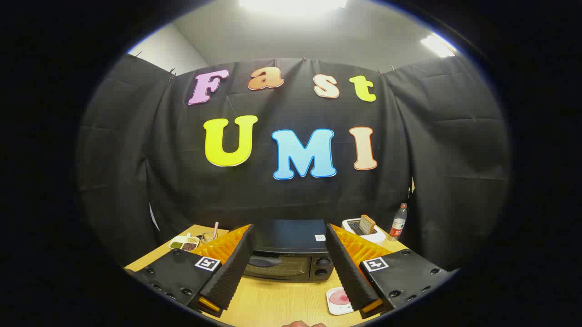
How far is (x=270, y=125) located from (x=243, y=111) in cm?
18.7

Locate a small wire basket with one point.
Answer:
[209,236]

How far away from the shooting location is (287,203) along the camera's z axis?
2.477 ft

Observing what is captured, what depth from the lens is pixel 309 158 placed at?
783mm

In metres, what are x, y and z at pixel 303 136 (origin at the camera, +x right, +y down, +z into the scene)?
(0.048, -0.184, 0.790)

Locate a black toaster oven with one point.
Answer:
[287,254]

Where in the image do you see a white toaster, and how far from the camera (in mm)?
[380, 237], 377 mm

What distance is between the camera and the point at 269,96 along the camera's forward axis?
779 millimetres

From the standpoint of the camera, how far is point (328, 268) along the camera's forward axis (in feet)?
0.99

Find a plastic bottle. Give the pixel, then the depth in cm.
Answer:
(398,222), 52.5 cm

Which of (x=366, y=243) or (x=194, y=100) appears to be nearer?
(x=366, y=243)

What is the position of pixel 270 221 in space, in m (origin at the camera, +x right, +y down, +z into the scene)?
(-0.095, 0.248, 0.525)

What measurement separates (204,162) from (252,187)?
31.4cm

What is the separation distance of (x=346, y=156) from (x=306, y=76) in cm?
69.4

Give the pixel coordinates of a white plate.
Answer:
(341, 309)

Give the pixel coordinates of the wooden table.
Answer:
(282, 302)

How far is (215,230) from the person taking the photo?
0.51 metres

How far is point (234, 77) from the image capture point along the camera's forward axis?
75.4cm

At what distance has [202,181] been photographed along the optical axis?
0.68 m

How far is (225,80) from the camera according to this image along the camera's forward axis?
0.74 metres

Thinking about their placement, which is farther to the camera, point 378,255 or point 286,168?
point 286,168

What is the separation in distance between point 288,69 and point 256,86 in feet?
0.96

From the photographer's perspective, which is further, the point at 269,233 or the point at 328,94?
the point at 328,94
